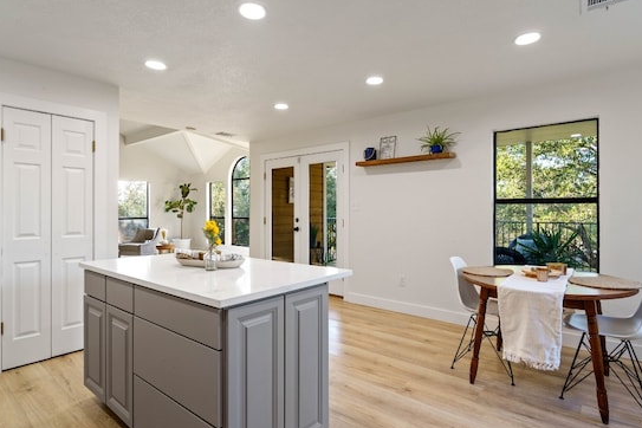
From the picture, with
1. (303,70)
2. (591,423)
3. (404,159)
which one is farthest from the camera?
(404,159)

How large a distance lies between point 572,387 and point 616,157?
6.06 ft

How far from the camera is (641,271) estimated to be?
9.36 feet

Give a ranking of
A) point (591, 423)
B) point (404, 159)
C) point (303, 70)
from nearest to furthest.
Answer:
1. point (591, 423)
2. point (303, 70)
3. point (404, 159)

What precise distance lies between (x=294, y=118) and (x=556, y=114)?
2842 mm

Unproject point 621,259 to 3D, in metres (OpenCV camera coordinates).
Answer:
(2.45, 0.37, 2.94)

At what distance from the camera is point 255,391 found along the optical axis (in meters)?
1.56

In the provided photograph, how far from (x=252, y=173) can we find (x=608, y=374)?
5073 millimetres

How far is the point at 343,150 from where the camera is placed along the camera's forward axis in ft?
15.9

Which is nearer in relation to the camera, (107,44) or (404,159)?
(107,44)

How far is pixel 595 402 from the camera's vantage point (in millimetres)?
2270

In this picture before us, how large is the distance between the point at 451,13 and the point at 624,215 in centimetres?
223

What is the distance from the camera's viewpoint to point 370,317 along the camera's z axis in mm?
4147

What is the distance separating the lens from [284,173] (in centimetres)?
564

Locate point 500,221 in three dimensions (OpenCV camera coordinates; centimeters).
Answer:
(180, 8, 365)

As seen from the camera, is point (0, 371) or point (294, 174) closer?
point (0, 371)

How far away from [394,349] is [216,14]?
2.82 m

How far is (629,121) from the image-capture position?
2.88 m

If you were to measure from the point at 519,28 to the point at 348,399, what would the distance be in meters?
2.57

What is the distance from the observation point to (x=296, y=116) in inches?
179

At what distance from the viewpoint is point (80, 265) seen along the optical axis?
2338 millimetres

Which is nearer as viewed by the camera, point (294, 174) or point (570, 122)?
point (570, 122)

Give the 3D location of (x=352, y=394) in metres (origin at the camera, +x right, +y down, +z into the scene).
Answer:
(0.21, 1.17, 2.44)
